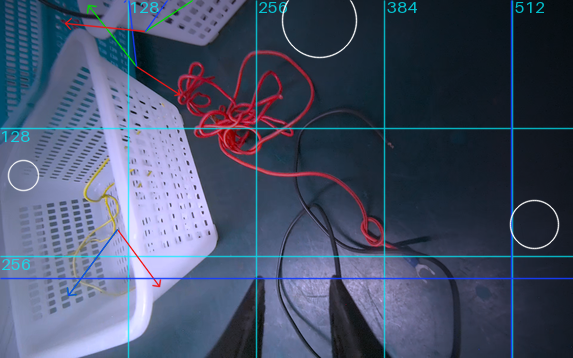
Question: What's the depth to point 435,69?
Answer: approx. 14.9 centimetres

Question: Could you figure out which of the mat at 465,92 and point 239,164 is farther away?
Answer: point 239,164

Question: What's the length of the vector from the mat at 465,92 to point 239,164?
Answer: approx. 21.2 centimetres

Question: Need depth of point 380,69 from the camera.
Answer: approx. 16.6 centimetres

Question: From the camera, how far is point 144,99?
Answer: approx. 21.8 centimetres

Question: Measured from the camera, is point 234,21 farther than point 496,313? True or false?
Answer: true

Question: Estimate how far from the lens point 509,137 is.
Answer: approx. 13.0 centimetres

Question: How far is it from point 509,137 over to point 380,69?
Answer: approx. 9.8 centimetres

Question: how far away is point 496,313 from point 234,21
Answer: approx. 34.6 centimetres

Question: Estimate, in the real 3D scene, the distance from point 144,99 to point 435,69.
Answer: approx. 27.7 centimetres

